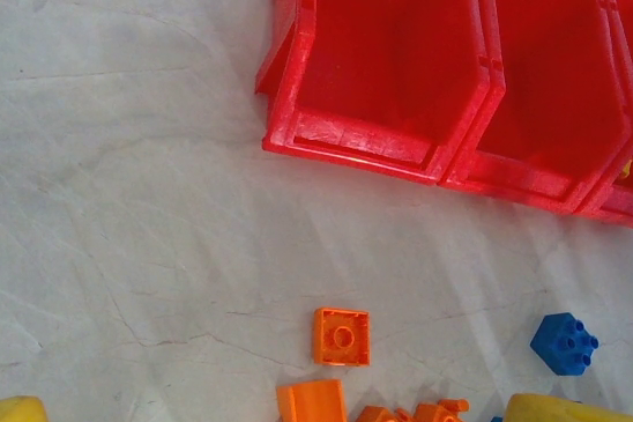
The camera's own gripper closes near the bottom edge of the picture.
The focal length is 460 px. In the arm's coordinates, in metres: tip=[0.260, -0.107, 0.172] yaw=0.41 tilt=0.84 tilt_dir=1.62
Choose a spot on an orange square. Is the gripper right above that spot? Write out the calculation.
Orange square: pixel (340, 328)
Going straight down, the gripper lands at: (159, 407)
Error right in the picture: about 0.097 m
Error up in the picture: about 0.042 m
Picture right, in the arm's axes = (cos(yaw), sin(yaw)) = (cos(0.41), sin(0.41)) = (0.917, 0.399)
Picture up, in the arm's axes = (-sin(yaw), cos(yaw)) = (-0.399, 0.917)
Move = error right * picture right + error up * picture up = 0.097 * (0.917, 0.399) + 0.042 * (-0.399, 0.917) = (0.072, 0.077) m
Goal = tip + move = (0.260, -0.107) + (0.072, 0.077) = (0.332, -0.030) m
Length of the move = sqrt(0.072^2 + 0.077^2) = 0.105 m
Lined up (within 0.02 m)? 0.105 >= 0.02, so no
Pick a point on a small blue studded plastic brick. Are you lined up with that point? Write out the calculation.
Small blue studded plastic brick: pixel (563, 342)
Going straight down, the gripper lands at: (159, 407)
Error right in the picture: about 0.264 m
Error up in the picture: about 0.039 m
Picture right, in the arm's axes = (cos(yaw), sin(yaw)) = (cos(0.41), sin(0.41)) = (0.917, 0.399)
Picture up, in the arm's axes = (-sin(yaw), cos(yaw)) = (-0.399, 0.917)
Move = error right * picture right + error up * picture up = 0.264 * (0.917, 0.399) + 0.039 * (-0.399, 0.917) = (0.227, 0.141) m
Goal = tip + move = (0.260, -0.107) + (0.227, 0.141) = (0.487, 0.034) m
Length of the move = sqrt(0.227^2 + 0.141^2) = 0.267 m
Lined up (within 0.02 m)? 0.267 >= 0.02, so no
